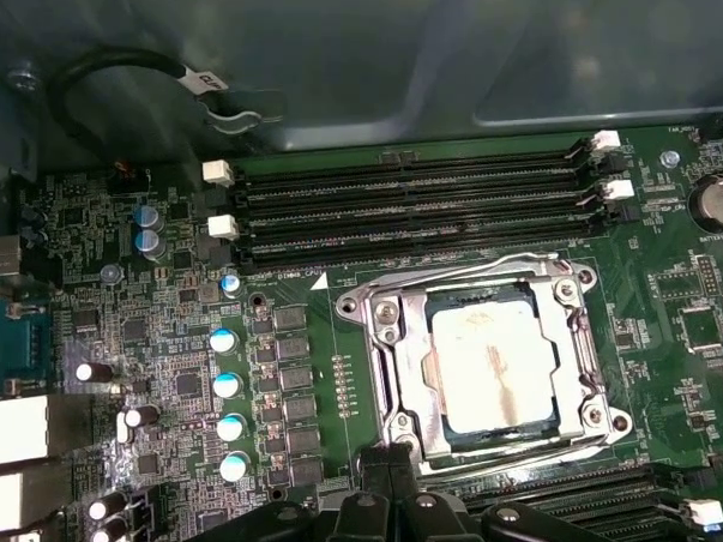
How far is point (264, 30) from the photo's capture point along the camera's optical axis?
0.128m

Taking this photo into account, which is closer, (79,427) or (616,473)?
(79,427)

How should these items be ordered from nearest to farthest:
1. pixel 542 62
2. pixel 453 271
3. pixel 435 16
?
pixel 435 16
pixel 542 62
pixel 453 271

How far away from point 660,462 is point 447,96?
154mm

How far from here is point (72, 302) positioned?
0.163 metres

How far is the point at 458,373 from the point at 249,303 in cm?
7.8

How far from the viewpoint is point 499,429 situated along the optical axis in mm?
164

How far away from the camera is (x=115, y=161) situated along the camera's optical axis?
161mm

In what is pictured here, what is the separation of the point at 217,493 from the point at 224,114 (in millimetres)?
126

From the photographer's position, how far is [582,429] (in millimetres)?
167

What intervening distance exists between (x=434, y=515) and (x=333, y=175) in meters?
0.123

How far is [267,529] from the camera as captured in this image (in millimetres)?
97

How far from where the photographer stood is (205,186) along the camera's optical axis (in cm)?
17.2

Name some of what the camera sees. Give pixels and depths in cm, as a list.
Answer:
- cpu cover [405,362]: 16.6 cm

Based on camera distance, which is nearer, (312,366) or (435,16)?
(435,16)

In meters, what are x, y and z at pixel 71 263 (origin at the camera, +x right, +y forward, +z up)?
(-0.103, 0.166, 0.003)

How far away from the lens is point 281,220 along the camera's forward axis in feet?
0.585

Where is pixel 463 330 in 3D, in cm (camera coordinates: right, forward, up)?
(3.6, 16.8, -2.1)
